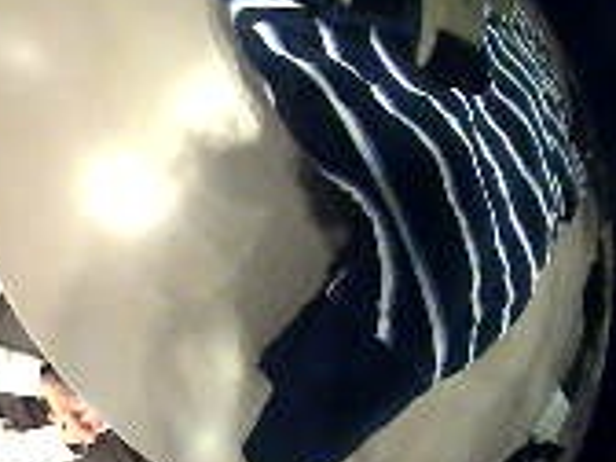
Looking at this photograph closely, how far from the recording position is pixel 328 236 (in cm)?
15.9

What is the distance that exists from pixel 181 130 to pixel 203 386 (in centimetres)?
15.3

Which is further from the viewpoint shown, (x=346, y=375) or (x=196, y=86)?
(x=196, y=86)

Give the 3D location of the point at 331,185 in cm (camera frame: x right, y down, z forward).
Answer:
(1.3, -2.3, 15.6)

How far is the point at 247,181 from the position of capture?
0.14m

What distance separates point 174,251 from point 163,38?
11.9 centimetres

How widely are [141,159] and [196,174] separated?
3.1cm

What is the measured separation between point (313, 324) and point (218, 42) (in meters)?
0.15

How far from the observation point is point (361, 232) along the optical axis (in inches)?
6.44

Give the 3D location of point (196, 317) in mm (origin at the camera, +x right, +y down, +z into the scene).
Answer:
(-58, 49, 144)

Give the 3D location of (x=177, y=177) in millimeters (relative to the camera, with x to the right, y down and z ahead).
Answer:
(-63, -29, 132)

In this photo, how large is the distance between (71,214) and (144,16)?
126 millimetres

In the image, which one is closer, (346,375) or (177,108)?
(346,375)

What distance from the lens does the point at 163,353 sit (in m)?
0.14

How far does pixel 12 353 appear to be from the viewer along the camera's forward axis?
23.5 cm

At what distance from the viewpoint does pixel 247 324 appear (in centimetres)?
15.2

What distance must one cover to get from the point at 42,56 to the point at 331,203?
18.9 cm

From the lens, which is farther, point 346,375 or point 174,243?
point 174,243

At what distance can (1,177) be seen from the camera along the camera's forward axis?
95 millimetres

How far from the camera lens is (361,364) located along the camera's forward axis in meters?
0.11

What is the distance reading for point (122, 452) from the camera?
13.82 inches
